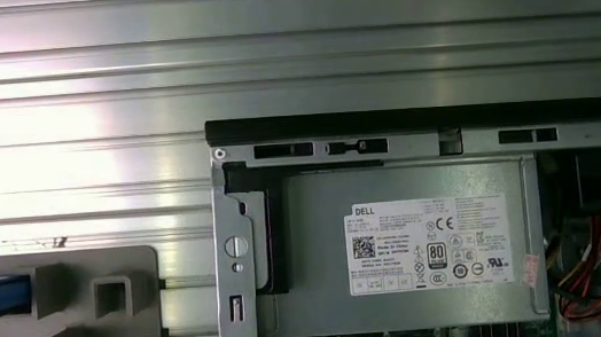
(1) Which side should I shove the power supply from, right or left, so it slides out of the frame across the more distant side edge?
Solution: right
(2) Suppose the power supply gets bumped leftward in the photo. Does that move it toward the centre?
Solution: yes
